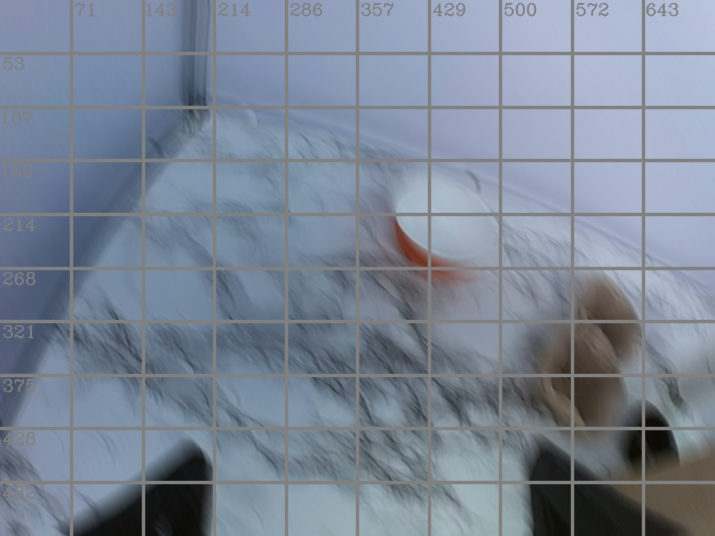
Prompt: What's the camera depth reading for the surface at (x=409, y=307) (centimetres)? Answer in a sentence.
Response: Its depth is about 35.6 cm.

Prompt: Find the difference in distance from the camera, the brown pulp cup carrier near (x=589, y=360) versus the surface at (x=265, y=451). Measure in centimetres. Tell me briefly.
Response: 8.4 cm farther.

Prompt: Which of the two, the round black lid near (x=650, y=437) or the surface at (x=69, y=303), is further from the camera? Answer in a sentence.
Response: The round black lid near (x=650, y=437) lies farther out.

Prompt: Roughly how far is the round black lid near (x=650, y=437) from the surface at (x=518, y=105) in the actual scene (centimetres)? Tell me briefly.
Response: Approximately 45.6 cm.

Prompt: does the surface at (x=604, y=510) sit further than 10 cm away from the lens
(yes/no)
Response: No.

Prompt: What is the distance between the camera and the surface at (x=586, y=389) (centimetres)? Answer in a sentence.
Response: I'd estimate 33.7 cm.

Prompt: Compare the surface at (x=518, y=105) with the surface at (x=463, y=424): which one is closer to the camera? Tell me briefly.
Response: The surface at (x=463, y=424), it seems.

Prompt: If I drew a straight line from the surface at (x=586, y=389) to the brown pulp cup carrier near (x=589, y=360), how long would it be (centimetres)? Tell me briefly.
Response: Straight line: 3.3 cm.

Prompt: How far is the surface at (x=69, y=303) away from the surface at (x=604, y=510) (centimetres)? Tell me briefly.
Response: 36.9 cm

